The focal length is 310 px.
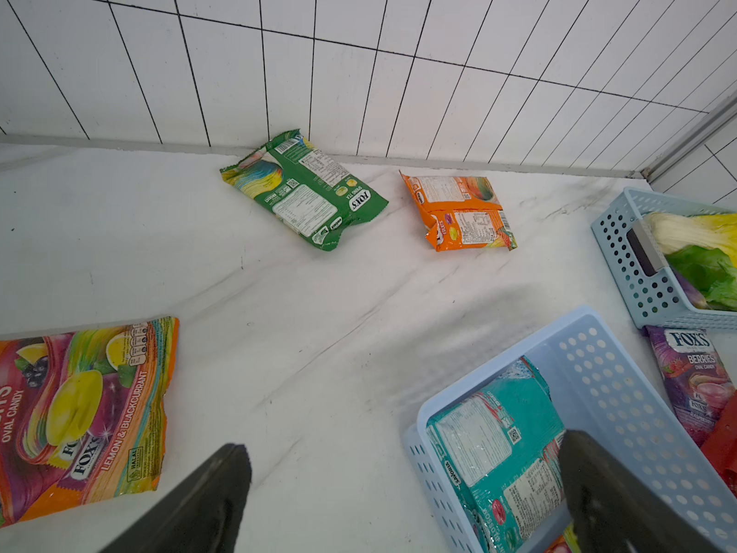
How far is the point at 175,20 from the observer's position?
32.9 cm

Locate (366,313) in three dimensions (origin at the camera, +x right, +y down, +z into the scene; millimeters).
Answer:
(-1, 41, 367)

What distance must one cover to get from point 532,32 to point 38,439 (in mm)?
625

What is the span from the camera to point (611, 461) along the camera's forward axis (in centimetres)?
7.3

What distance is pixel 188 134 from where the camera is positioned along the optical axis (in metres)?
0.426

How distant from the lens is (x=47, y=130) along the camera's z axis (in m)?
0.391

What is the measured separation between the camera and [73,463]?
23.5 cm

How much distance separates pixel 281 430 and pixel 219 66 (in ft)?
1.243

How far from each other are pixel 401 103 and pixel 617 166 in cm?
56.4

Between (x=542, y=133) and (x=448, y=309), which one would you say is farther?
(x=542, y=133)

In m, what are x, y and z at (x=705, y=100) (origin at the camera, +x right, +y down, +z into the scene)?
(0.643, -0.315, 0.553)

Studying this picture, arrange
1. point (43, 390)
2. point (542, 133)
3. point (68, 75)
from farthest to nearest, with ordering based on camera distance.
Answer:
point (542, 133), point (68, 75), point (43, 390)

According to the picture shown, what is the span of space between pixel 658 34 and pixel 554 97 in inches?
5.83

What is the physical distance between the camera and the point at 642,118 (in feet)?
1.851

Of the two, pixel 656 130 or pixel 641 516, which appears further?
pixel 656 130

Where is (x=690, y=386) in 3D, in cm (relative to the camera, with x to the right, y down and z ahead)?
(44.1, 14.2, 39.6)

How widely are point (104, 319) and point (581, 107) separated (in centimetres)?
71.9

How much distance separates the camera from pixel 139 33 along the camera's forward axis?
0.334 meters

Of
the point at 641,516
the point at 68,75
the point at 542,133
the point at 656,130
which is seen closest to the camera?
the point at 641,516

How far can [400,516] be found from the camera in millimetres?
282

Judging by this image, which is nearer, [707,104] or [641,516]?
[641,516]

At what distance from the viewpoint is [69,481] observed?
23.0cm

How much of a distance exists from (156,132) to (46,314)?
0.776 ft
